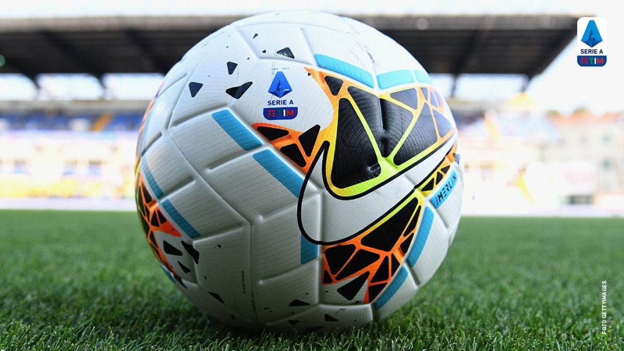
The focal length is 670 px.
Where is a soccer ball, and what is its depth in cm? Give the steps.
Location: (297, 174)
Endpoints: (140, 131), (457, 214)
Size in pixels = √((457 − 140)² + (214 − 131)²) = 328 px
Real size ≈ 21.8 cm
Depth = focal length × real size / size in pixels = 670 × 21.8 / 328 = 44.5 cm
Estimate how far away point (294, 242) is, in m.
0.433
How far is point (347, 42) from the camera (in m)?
0.466
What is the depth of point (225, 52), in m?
0.462
